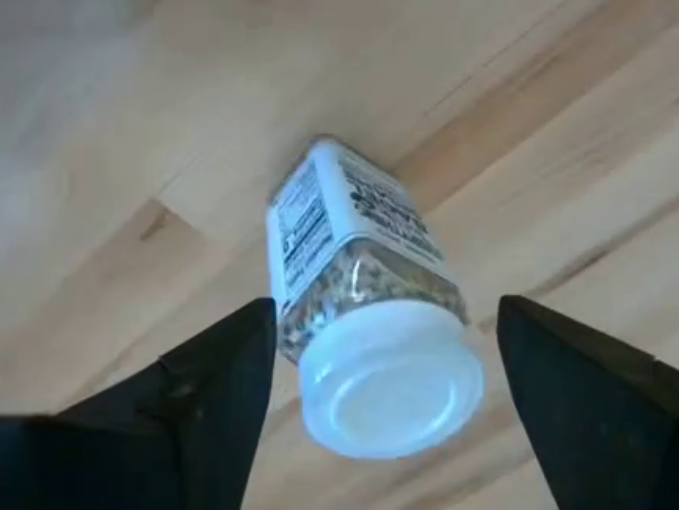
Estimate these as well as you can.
Operator: Report the depth value at the white lid at (391,374).
a. 42 millimeters
b. 188 millimeters
c. 69 millimeters
d. 114 millimeters
Robot: d
Operator: Estimate the white lid at (391,374)'s real width, not how big it looks in the image.
a. 15 millimeters
b. 43 millimeters
c. 25 millimeters
Robot: b
Operator: What's the as-the-crow-flies distance from the white lid at (391,374) to the white-lidded jar at (363,287) in millimeters?
Robot: 22 millimeters
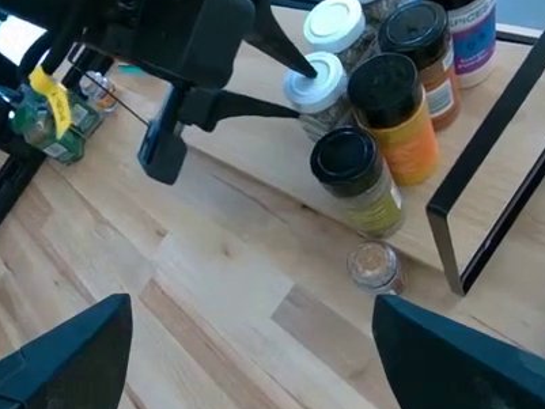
Operator: Report the depth value at the silver-lidded spice jar at (336,30).
a. 323 millimeters
b. 539 millimeters
Robot: a
Operator: Estimate the small jar at (348,166)'s real width, not how big it looks in the image.
a. 76 millimeters
b. 8 millimeters
c. 16 millimeters
d. 35 millimeters
Robot: d
Operator: What's the as-the-crow-flies distance from the small jar at (348,166) to the white-lidded jar at (315,94)?
a. 43 millimeters
b. 67 millimeters
Robot: b
